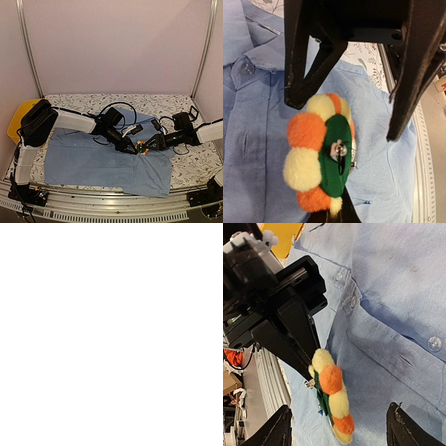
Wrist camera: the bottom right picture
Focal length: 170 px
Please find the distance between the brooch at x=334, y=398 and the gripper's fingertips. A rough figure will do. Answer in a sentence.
The gap between the jaw tips and the brooch at x=334, y=398 is about 2 cm.

